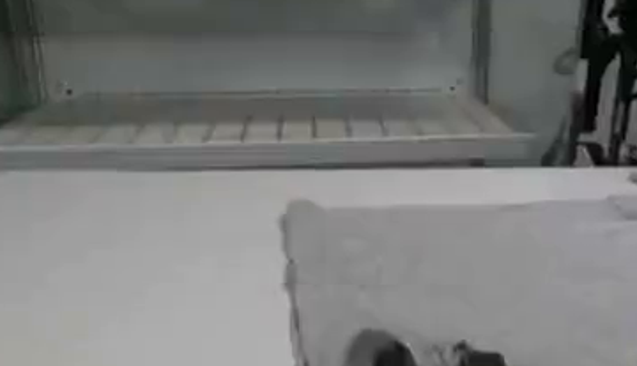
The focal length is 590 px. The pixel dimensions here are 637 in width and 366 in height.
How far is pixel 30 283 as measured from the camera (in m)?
0.405

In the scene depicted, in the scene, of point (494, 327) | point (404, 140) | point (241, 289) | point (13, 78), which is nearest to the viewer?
point (494, 327)

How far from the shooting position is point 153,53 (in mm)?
1274

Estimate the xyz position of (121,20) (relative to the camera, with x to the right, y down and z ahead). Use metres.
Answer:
(-0.386, -0.322, 1.252)

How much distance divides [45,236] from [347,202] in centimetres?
23.9

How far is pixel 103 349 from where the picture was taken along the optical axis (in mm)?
332

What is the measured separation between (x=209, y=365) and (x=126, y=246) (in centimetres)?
17.1

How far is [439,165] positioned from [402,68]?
0.381 m

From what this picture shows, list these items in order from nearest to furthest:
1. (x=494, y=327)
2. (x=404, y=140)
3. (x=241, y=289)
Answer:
(x=494, y=327), (x=241, y=289), (x=404, y=140)

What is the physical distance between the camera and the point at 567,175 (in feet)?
1.879

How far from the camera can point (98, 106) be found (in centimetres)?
122.4

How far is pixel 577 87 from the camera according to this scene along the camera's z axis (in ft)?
2.702

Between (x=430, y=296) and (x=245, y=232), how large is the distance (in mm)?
180

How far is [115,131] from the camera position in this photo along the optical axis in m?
1.047

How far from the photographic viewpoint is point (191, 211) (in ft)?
1.700

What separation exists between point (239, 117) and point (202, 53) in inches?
8.78

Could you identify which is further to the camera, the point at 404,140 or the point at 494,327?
the point at 404,140

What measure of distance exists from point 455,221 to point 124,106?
3.038 ft

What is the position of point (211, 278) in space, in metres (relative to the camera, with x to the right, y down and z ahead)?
(-0.070, 0.065, 0.404)

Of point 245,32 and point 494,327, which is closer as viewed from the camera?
point 494,327

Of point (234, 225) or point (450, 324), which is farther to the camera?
point (234, 225)

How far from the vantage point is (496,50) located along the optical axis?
46.74 inches

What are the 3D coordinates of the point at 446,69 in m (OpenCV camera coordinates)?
(0.289, -0.252, 1.295)
